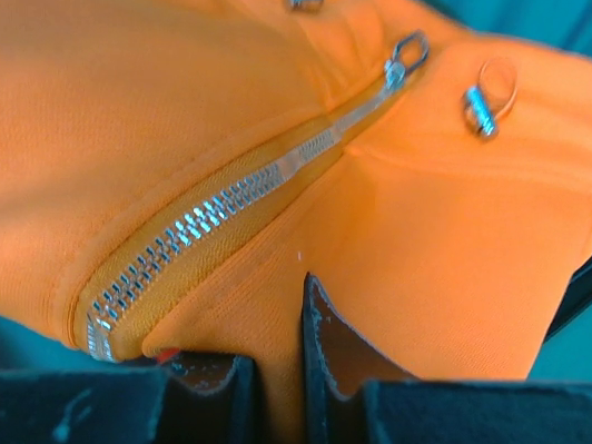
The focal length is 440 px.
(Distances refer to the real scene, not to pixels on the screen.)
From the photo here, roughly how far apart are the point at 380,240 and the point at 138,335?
121mm

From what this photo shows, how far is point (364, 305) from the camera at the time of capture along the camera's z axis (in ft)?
0.561

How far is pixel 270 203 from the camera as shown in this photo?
13.1cm

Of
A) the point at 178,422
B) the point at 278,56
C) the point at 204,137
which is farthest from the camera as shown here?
the point at 278,56

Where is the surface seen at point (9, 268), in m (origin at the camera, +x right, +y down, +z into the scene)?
(-0.067, 0.011, 0.102)

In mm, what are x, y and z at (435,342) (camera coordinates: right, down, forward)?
(53, 46, 163)

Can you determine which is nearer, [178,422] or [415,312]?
[178,422]

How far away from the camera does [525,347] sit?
0.159 metres

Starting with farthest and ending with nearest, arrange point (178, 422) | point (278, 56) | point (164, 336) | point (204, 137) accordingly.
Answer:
point (278, 56) > point (204, 137) > point (164, 336) > point (178, 422)

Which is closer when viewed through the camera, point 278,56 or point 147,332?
point 147,332

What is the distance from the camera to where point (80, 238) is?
9.9cm

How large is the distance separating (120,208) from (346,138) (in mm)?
132

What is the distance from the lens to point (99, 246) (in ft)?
0.324

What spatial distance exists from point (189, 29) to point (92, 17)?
0.036 m

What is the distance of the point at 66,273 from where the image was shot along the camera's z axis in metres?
0.098

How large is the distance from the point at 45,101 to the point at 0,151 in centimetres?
1.8

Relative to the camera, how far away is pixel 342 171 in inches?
7.51

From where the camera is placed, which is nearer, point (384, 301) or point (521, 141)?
point (384, 301)

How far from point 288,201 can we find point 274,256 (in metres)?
0.030

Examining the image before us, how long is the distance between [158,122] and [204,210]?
32 millimetres

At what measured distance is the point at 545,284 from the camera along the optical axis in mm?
172

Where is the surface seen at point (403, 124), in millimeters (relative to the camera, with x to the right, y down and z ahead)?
(56, -51, 229)

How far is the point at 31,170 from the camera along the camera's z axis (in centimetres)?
10.9
